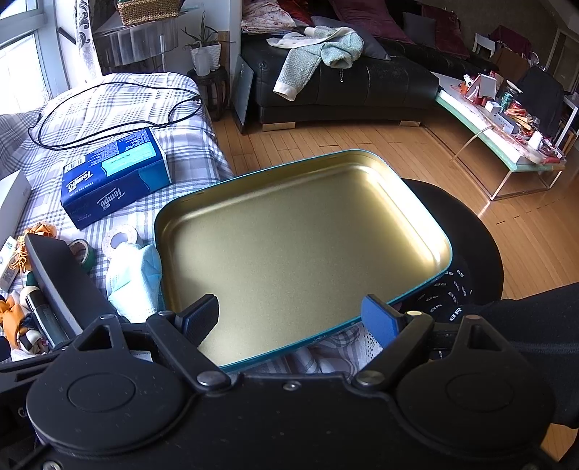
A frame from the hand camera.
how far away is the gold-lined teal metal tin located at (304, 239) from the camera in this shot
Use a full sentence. By my estimate, the gold-lined teal metal tin located at (304, 239) is 30.9 cm from the camera.
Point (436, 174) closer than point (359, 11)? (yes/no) Yes.
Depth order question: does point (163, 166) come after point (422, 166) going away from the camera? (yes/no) No.
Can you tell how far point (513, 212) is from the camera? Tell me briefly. Point (513, 212) is at a depth of 103.3 cm.
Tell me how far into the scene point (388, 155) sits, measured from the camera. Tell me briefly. Point (388, 155) has a depth from the camera of 115.0 cm.
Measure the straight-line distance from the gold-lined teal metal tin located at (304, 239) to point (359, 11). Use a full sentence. The direct distance between the gold-lined teal metal tin located at (304, 239) and point (359, 11) works out to 237.4 cm.
